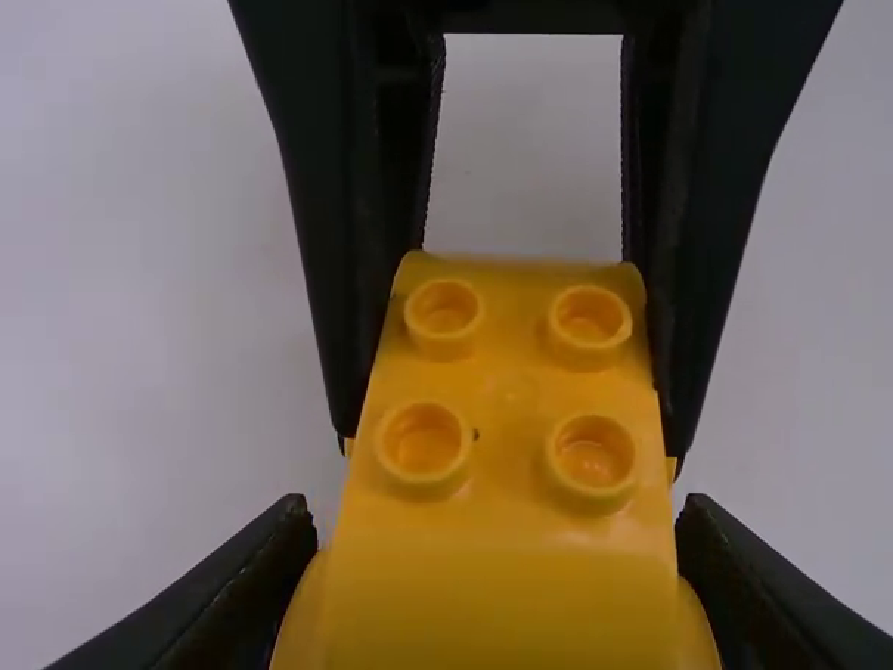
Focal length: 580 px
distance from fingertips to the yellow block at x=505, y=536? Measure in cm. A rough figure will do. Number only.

4

